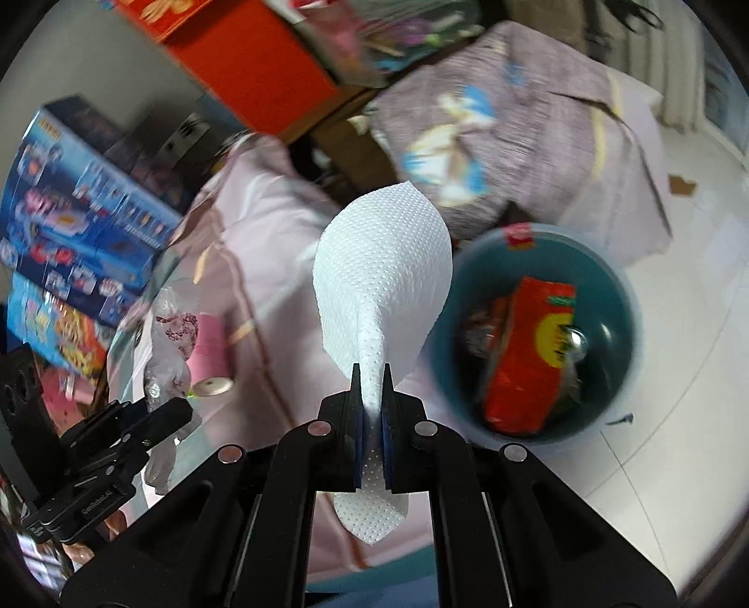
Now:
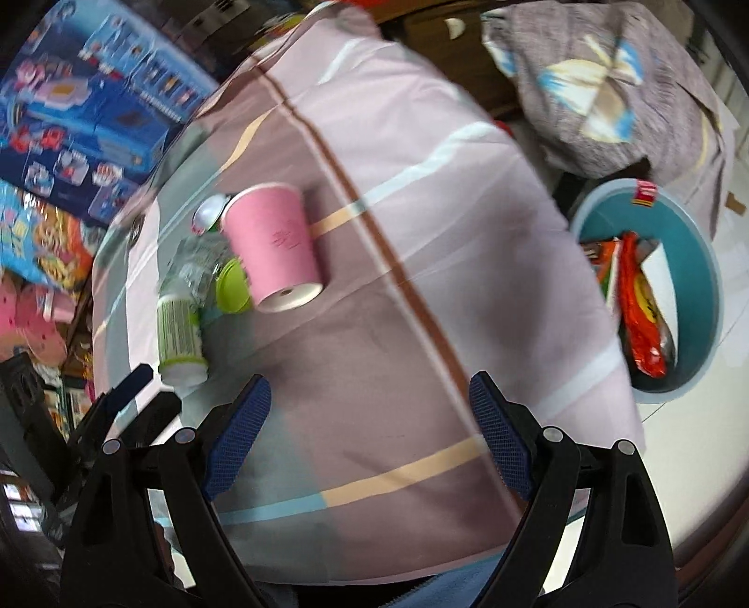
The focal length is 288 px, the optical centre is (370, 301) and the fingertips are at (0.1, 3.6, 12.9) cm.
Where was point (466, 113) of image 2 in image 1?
[313, 235]
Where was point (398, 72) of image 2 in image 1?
[274, 209]
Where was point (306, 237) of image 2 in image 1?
[221, 347]
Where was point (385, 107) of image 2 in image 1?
[267, 240]
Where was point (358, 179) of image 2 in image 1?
[254, 301]
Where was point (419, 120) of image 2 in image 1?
[283, 249]
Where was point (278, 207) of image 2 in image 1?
[199, 330]
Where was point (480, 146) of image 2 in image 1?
[313, 264]
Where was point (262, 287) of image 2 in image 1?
[191, 381]
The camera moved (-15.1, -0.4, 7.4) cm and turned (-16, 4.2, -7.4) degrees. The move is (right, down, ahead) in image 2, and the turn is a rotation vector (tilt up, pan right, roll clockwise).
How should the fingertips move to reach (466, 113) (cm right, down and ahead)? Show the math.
In image 1: (313, 235)
Lens distortion: too large to triangulate
Depth by eye ≈ 19.5 cm
Right of the camera ≈ 8.0 cm
Down from the camera ≈ -15.8 cm
Offset = (right, down, depth) − fingertips = (8.0, -15.8, 19.5) − (0.1, 3.6, 12.9) = (7.9, -19.4, 6.6) cm
Between the fingers? no
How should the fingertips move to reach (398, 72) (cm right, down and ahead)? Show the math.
In image 1: (274, 209)
Lens distortion: too large to triangulate
Depth by eye ≈ 21.0 cm
Right of the camera ≈ 2.7 cm
Down from the camera ≈ -21.9 cm
Offset = (right, down, depth) − fingertips = (2.7, -21.9, 21.0) − (0.1, 3.6, 12.9) = (2.6, -25.5, 8.1) cm
Between the fingers? no
